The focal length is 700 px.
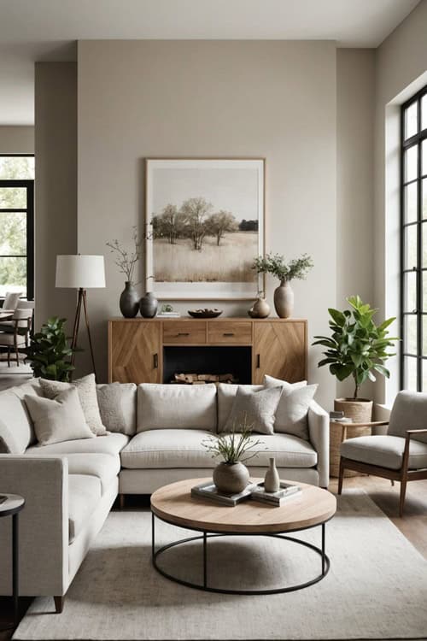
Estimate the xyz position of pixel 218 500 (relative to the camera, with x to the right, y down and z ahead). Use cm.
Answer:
(3, 97, 376)

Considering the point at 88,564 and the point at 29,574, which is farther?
the point at 88,564

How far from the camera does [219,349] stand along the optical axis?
679 cm

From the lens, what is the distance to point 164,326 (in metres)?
6.27

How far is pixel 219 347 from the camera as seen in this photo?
678 centimetres

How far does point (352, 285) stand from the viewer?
6910mm

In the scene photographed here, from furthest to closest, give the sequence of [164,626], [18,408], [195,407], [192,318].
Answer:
[192,318] > [195,407] > [18,408] > [164,626]

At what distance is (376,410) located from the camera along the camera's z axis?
6770 millimetres

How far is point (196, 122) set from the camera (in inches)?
262

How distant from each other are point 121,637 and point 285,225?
4.49m

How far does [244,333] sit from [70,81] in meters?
3.24

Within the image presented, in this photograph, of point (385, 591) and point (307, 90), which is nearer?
point (385, 591)

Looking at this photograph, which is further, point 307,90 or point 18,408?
point 307,90

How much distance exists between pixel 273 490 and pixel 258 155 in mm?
3790

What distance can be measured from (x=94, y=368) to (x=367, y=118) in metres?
3.63

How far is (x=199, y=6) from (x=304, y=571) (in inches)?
180

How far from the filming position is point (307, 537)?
424 cm

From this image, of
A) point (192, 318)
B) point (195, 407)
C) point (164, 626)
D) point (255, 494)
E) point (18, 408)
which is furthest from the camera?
point (192, 318)

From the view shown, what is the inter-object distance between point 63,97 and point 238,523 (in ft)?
17.3

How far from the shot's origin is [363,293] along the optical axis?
6.92m

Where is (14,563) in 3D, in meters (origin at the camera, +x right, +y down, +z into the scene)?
(-0.87, 1.06, 3.04)

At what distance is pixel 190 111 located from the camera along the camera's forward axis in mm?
6660

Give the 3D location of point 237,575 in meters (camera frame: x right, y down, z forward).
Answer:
(0.13, 1.33, 3.63)
